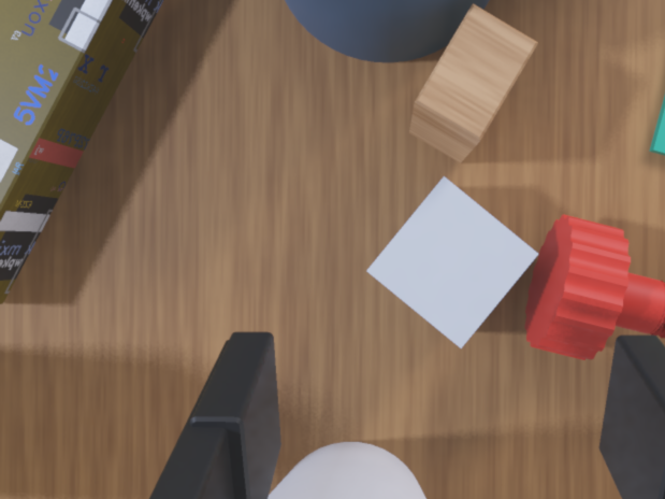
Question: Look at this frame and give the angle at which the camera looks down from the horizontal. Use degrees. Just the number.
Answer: 85

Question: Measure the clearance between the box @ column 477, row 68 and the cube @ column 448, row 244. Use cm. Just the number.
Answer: 1.3

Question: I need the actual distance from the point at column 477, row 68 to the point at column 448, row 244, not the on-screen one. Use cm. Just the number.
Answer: 5.6

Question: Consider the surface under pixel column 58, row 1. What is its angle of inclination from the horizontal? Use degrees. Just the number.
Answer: 0

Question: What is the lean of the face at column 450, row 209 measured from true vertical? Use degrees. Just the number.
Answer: 90

